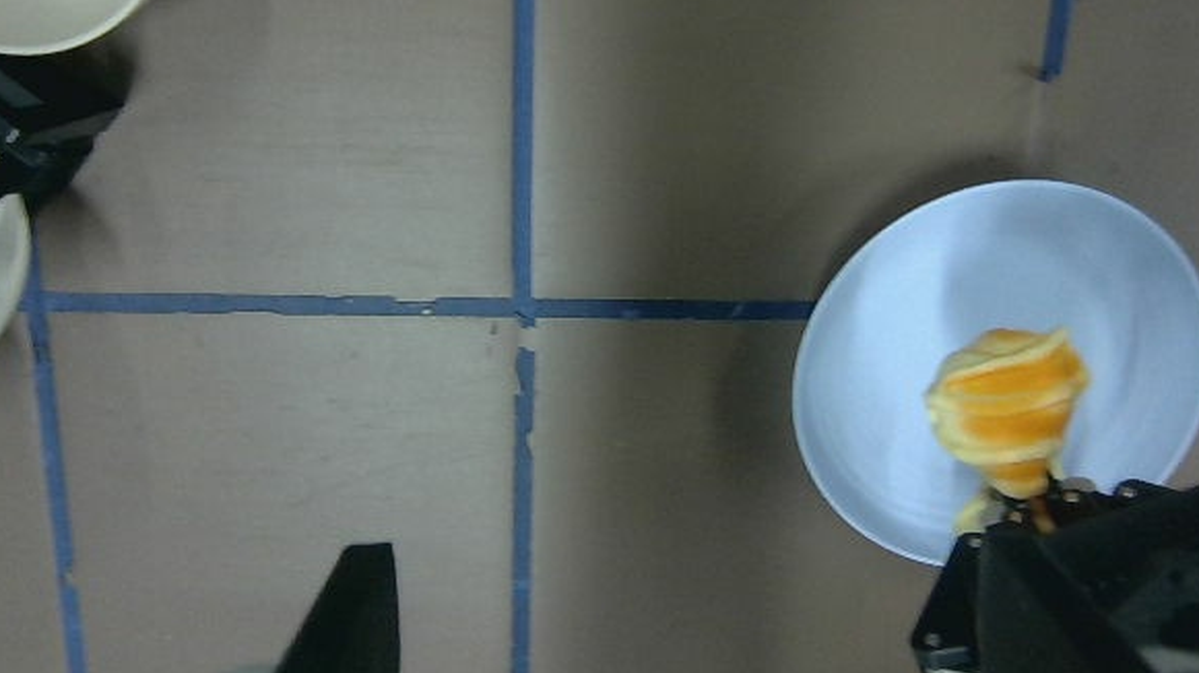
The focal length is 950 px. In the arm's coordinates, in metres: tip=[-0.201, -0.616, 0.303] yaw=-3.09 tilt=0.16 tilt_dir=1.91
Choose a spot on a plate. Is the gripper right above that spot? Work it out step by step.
Plate: pixel (1010, 254)
Spot straight below the gripper: (603, 175)
Offset right in the image ≈ 0.202 m
Offset up in the image ≈ -0.043 m
Image right, in the arm's axes = (cos(yaw), sin(yaw)) = (cos(-3.09), sin(-3.09)) = (-0.999, -0.052)
Image up, in the arm's axes = (-sin(yaw), cos(yaw)) = (0.052, -0.999)
Move = offset right × image right + offset up × image up = 0.202 × (-0.999, -0.052) + (-0.043) × (0.052, -0.999) = (-0.204, 0.032) m
Target = tip + move = (-0.201, -0.616) + (-0.204, 0.032) = (-0.405, -0.584) m
Length of the move = √((-0.204)² + 0.032²) = 0.206 m
Lined up (within 0.02 m)? 0.206 ≥ 0.02, so no
